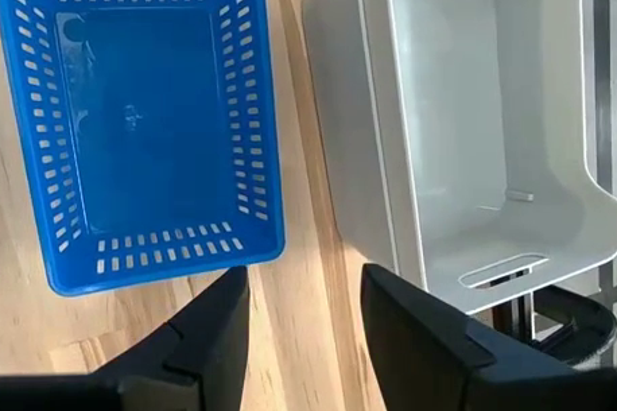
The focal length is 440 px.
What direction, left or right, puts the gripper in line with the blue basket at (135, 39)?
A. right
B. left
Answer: B
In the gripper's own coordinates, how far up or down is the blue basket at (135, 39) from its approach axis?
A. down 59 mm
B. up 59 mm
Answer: B
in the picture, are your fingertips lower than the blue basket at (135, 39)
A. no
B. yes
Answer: B
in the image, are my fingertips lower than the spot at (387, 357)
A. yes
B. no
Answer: B
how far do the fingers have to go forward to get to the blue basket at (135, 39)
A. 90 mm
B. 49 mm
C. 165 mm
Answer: C
